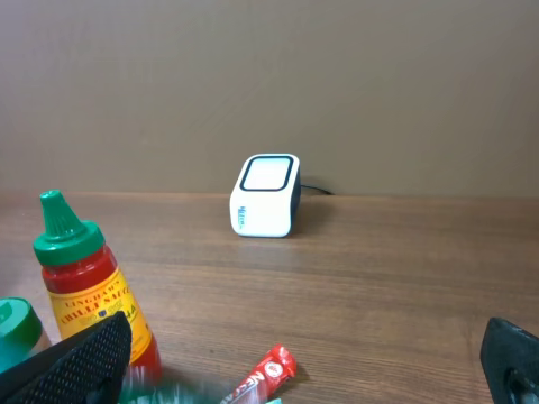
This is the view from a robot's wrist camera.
(1) How far do the arm's fingertips sit from the bottle near (89, 291) in millimetres? No need to be exact. Number only.
Solution: 208
